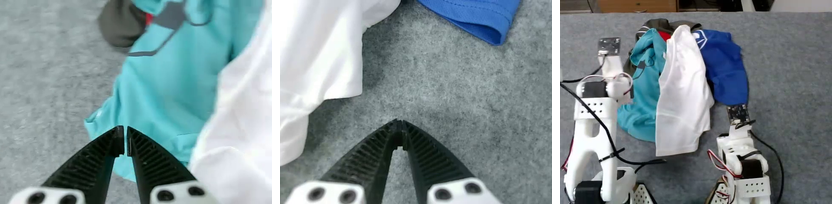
Checking: how far is the surface at (118, 23) from my camera right now? 7.9 inches
Compare the depth of the surface at (205, 196) and the surface at (116, 34); which is closer to the camera? the surface at (205, 196)
Which is nearest the camera out of the surface at (22, 69) and the surface at (50, 181)? the surface at (50, 181)
Say the depth of the surface at (80, 77). 9.1 inches
In three-dimensional space, how far apart are the surface at (50, 181) and the surface at (22, 69)? 7.3 inches
How distant is the surface at (205, 196) from the surface at (88, 58)? 7.6 inches
Is the surface at (88, 58) in excess of 5 inches from the lens? yes
The surface at (80, 77) and the surface at (118, 23): distance? 3.0 inches
